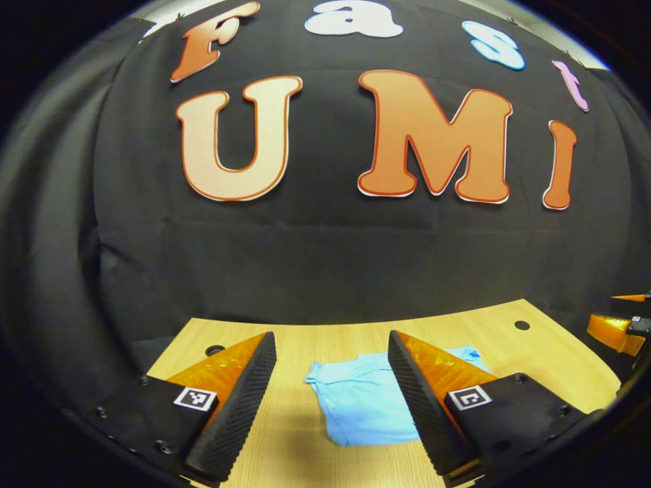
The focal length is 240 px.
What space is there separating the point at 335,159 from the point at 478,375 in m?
0.462

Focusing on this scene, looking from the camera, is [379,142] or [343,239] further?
[343,239]

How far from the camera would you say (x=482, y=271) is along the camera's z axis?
525 millimetres

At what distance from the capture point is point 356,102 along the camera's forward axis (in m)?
0.399

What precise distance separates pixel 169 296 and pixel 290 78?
72.1 cm

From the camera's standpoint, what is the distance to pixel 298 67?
0.377 m

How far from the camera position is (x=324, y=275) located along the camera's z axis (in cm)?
56.4

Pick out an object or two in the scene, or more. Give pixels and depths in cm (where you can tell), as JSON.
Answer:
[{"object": "light blue shirt", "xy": [364, 405], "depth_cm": 33.3}, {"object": "wooden table", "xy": [523, 350]}]

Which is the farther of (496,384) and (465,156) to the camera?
(465,156)

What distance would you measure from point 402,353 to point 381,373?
0.387 meters

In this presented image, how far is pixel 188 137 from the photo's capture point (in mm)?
441

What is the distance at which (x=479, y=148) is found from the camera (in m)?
0.394

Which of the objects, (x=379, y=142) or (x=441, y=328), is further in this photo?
(x=441, y=328)

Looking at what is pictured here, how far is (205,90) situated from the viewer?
40.3 cm

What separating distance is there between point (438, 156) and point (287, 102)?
1.124 feet

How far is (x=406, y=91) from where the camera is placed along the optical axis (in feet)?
1.215

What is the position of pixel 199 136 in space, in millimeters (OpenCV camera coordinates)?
(-297, -287, 441)

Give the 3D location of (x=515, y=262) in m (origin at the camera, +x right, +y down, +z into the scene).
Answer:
(0.530, 0.058, 0.499)
